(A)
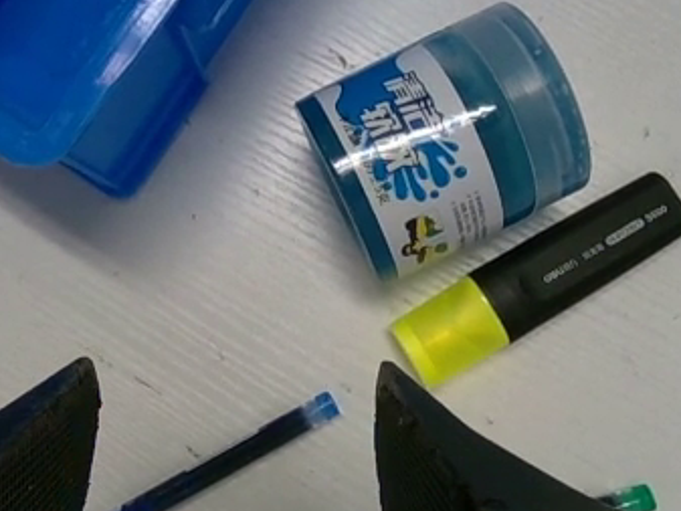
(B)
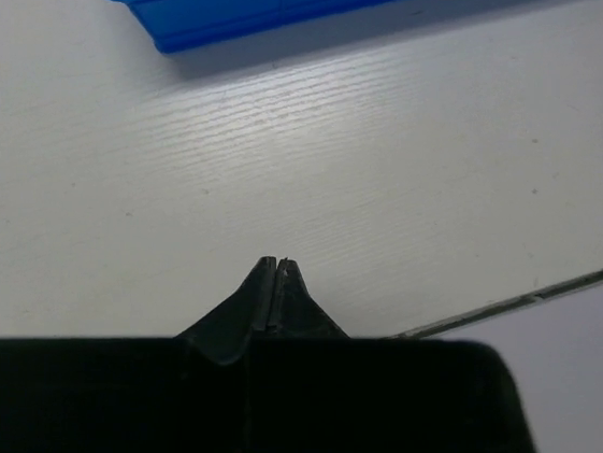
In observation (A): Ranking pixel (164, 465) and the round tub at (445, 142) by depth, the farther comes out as pixel (164, 465).
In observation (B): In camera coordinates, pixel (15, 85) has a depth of 28 cm.
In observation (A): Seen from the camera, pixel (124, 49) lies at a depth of 21 cm.
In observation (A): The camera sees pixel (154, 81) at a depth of 25 cm.
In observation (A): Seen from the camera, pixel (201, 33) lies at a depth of 26 cm.
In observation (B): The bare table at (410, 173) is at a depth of 29 cm.
